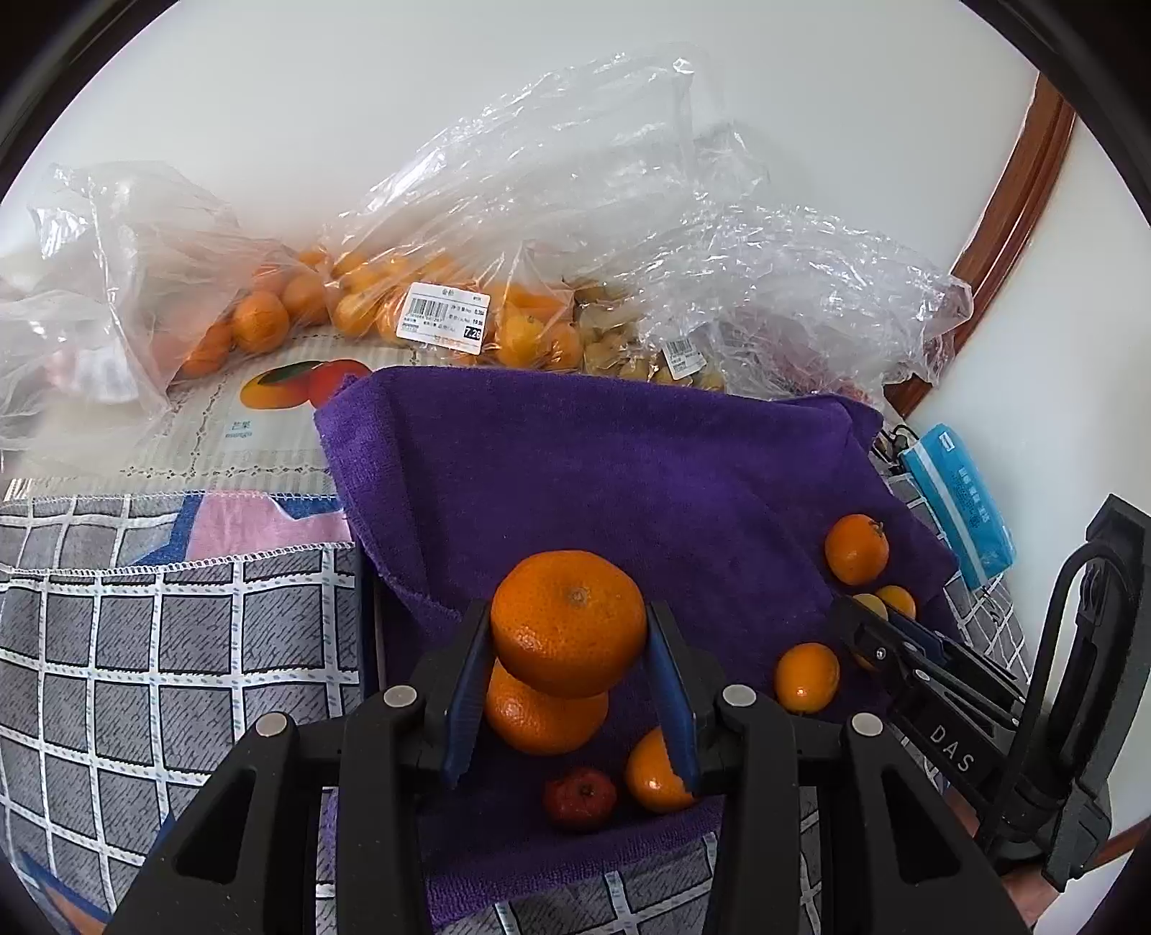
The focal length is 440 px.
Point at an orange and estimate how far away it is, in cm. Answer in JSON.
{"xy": [569, 621], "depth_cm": 9.9}
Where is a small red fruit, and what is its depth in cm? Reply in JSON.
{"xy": [581, 800], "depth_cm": 11.4}
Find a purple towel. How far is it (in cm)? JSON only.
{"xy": [713, 498], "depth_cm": 23.9}
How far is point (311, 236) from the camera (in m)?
0.242
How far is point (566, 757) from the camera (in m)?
0.138
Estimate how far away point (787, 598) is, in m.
0.211
